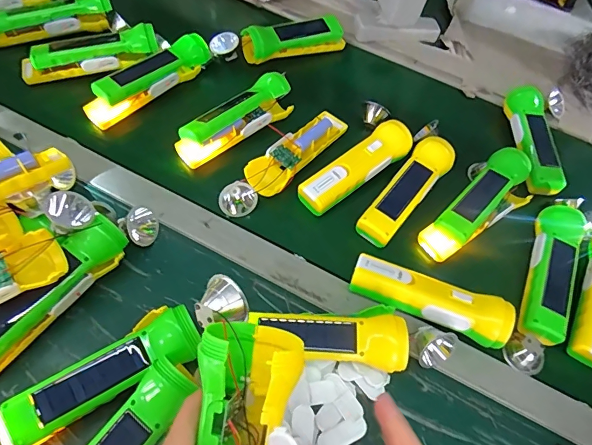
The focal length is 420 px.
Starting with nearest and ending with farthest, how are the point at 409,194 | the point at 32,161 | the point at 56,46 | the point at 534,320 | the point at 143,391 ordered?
1. the point at 143,391
2. the point at 32,161
3. the point at 534,320
4. the point at 409,194
5. the point at 56,46

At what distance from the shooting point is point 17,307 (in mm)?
384

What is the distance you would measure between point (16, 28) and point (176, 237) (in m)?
0.394

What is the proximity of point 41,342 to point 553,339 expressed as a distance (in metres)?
0.515

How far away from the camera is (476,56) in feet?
2.312

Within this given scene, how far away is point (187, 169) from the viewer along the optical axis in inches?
21.13

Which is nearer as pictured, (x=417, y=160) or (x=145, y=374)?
(x=145, y=374)

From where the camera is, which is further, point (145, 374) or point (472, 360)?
point (472, 360)

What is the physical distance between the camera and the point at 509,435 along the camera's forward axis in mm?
400

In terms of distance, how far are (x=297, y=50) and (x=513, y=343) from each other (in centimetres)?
49.9

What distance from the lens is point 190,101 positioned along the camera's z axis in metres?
0.634

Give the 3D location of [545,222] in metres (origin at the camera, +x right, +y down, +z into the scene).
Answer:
(0.299, 0.000, 0.503)

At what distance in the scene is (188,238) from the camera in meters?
0.477

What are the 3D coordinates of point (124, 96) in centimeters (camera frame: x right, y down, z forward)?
(-22.1, -16.2, 53.9)

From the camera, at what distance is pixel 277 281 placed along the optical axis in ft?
1.489

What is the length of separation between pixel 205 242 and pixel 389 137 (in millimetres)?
266

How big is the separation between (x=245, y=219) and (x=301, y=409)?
22.6 cm

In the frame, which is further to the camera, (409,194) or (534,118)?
(534,118)

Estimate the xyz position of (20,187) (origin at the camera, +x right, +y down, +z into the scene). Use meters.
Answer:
(-0.253, -0.032, 0.384)

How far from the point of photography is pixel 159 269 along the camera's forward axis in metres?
0.454

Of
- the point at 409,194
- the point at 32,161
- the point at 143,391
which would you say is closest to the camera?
the point at 143,391

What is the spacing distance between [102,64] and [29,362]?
0.392 metres

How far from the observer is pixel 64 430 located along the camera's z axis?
14.41 inches
